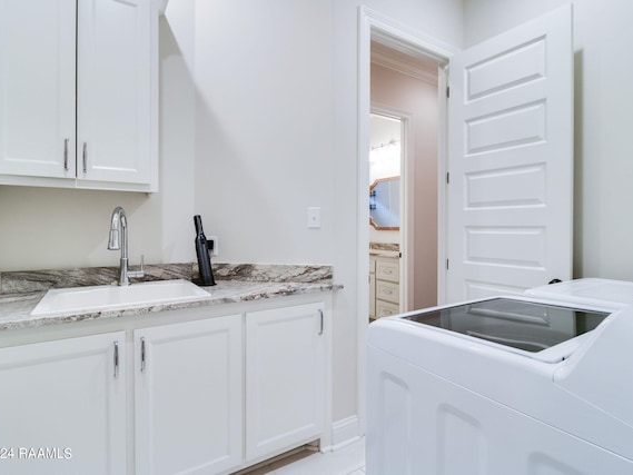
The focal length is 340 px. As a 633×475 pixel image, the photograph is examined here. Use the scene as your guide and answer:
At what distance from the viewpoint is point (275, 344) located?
1.62m

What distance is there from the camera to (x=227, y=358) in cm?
149

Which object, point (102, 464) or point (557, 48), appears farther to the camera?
point (557, 48)

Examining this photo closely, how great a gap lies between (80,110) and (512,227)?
7.20ft

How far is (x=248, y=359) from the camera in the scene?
154cm

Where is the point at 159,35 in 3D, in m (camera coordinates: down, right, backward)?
(-1.07, -0.83, -1.85)

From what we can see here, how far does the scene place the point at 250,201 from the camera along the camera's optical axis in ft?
6.29

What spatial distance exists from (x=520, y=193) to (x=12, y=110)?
93.0 inches

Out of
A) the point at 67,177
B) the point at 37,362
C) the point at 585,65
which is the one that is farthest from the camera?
the point at 585,65

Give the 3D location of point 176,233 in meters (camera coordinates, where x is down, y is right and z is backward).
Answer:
(-0.02, -0.76, -1.90)

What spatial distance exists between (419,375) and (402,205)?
2.98 meters

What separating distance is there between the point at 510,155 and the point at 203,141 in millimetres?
1718

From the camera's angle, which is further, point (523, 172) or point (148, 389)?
point (523, 172)

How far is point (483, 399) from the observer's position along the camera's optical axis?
25.8 inches

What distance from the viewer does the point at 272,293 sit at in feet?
5.20

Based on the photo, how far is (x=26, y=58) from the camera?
139 cm

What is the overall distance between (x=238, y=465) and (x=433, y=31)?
2.71 metres

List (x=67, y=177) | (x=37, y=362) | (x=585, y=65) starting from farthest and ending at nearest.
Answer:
(x=585, y=65), (x=67, y=177), (x=37, y=362)

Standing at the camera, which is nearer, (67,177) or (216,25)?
(67,177)

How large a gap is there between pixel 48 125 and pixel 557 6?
264 centimetres

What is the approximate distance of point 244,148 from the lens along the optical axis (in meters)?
1.92

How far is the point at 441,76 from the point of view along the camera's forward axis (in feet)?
7.81

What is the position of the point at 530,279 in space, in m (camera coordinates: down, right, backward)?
(0.23, 1.16, -1.83)
